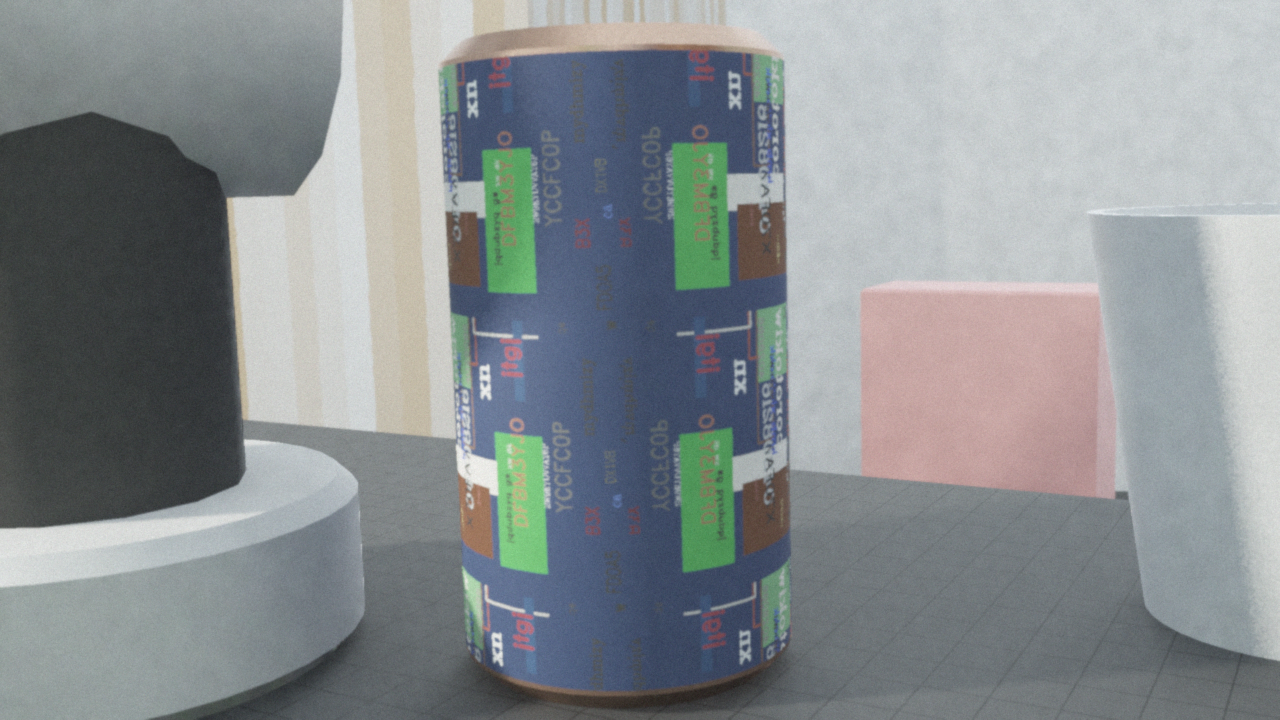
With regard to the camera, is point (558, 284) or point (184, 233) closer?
point (558, 284)

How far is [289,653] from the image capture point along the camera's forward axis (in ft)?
0.807

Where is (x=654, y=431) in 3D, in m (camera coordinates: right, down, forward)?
(0.003, 0.012, 0.224)

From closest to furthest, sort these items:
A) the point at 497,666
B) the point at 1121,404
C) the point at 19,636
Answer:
the point at 19,636 → the point at 497,666 → the point at 1121,404

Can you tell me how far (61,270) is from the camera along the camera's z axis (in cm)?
23.4

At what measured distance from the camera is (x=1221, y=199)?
3.412 metres

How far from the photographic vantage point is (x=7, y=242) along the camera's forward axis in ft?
0.755

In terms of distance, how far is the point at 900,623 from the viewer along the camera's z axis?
0.902 ft

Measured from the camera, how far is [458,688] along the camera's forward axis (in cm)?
24.6

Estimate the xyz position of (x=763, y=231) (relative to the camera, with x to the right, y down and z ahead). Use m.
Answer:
(0.022, -0.023, 0.232)

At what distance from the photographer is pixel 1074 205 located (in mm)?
3428

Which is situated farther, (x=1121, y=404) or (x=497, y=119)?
(x=1121, y=404)

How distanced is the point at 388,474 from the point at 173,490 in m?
0.185

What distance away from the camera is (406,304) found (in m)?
1.693

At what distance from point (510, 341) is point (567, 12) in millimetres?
1456

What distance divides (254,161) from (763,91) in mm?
105

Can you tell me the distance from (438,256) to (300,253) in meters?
0.241
